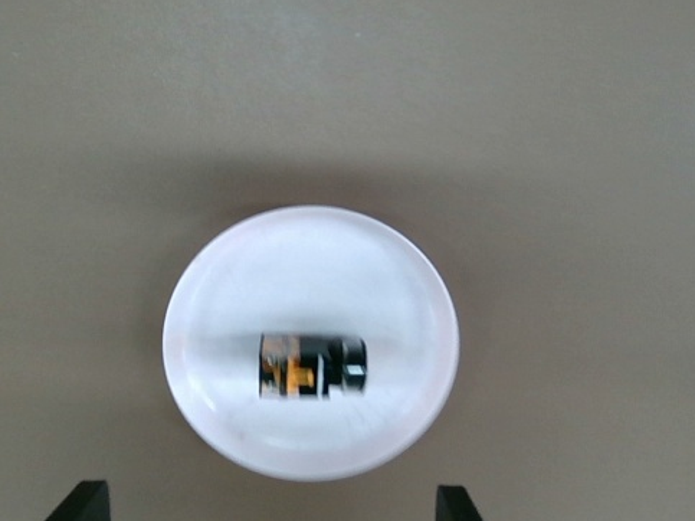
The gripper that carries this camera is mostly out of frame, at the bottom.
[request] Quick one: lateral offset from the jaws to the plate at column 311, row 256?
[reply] 11mm to the right
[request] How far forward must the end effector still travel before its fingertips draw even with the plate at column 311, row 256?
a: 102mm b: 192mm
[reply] b
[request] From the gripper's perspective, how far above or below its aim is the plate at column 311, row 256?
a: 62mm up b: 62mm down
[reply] a
